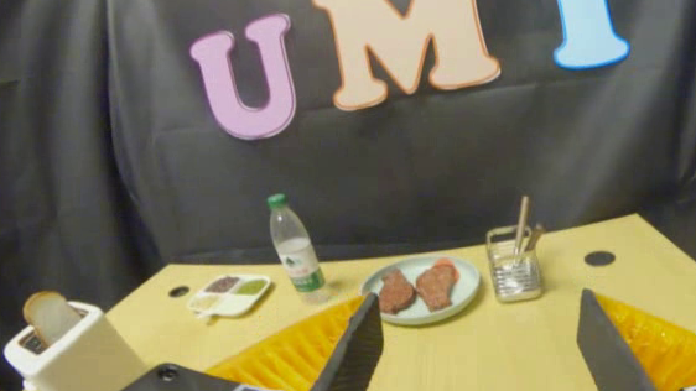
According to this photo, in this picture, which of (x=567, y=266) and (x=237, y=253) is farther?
(x=237, y=253)

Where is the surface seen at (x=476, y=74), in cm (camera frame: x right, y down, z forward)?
(26.5, -29.6, 79.7)

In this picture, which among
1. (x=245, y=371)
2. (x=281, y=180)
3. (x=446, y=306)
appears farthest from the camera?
(x=281, y=180)

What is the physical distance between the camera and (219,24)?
92.3 centimetres

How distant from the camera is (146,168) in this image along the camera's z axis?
1.075m

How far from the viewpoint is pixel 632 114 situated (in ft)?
2.266

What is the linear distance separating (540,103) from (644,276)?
47.8cm

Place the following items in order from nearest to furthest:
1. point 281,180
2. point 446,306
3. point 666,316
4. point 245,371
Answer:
1. point 245,371
2. point 666,316
3. point 446,306
4. point 281,180

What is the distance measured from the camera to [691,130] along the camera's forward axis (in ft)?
2.117

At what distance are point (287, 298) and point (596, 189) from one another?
71.3cm

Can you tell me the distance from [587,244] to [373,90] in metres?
0.588

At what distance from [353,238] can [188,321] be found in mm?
473

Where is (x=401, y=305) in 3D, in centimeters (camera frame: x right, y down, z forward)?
(7.9, 20.9, 65.4)

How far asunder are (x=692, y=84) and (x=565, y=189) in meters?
0.416

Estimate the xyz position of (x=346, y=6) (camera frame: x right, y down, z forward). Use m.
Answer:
(-0.031, -0.471, 0.819)

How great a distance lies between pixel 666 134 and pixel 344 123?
0.736m

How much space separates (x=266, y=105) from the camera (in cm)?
95.6

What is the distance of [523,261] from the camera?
0.607 m

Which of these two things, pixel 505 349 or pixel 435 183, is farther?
pixel 435 183

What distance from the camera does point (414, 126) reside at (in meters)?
0.875

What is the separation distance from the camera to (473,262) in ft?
2.465

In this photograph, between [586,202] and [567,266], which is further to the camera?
[586,202]

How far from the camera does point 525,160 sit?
83.4 centimetres
